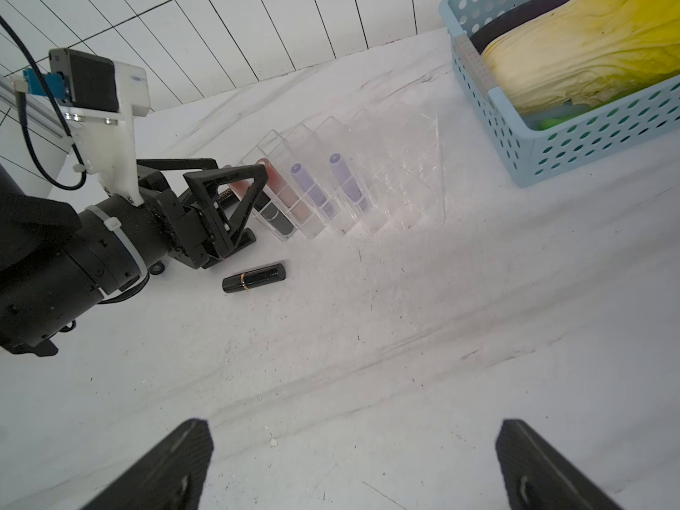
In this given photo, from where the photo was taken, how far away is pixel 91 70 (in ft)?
0.64

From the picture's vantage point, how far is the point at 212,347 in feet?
1.24

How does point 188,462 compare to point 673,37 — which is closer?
point 188,462

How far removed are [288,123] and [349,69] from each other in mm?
126

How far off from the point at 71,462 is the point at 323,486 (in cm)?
34.5

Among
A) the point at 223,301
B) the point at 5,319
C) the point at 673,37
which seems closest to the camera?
the point at 5,319

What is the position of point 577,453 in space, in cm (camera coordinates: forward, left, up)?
(21.9, -18.0, -14.0)

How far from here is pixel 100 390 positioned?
16.48 inches

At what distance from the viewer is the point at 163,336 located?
0.41m

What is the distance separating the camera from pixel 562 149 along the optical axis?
0.26m

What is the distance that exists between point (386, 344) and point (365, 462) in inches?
3.92

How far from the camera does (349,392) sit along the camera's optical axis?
0.30m

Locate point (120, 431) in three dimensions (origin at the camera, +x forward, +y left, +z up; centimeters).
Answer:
(38.1, 26.7, -20.2)

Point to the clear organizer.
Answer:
(406, 178)

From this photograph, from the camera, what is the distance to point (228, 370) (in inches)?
14.07

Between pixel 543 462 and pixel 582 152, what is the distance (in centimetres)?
29.7

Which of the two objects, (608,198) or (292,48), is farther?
(292,48)

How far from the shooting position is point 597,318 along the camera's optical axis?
24.6cm
